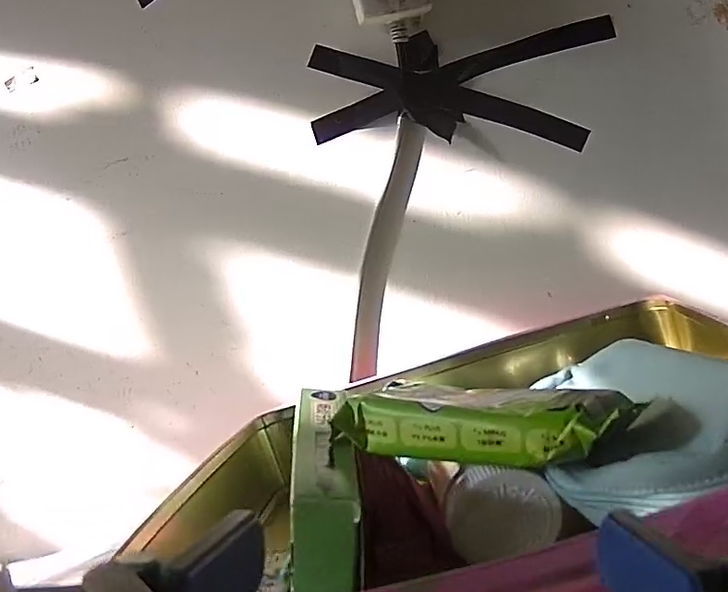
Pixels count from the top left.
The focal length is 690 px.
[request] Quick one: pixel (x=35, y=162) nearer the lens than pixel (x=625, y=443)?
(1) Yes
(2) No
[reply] (2)
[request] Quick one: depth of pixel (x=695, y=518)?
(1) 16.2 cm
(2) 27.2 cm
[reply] (1)
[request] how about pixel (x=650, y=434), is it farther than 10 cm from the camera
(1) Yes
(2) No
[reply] (1)
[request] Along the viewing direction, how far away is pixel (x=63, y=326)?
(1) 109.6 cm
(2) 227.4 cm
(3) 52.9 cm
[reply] (3)
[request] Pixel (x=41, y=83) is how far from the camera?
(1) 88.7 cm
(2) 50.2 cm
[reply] (2)
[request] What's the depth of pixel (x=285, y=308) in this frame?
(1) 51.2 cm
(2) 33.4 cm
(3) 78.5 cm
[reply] (1)
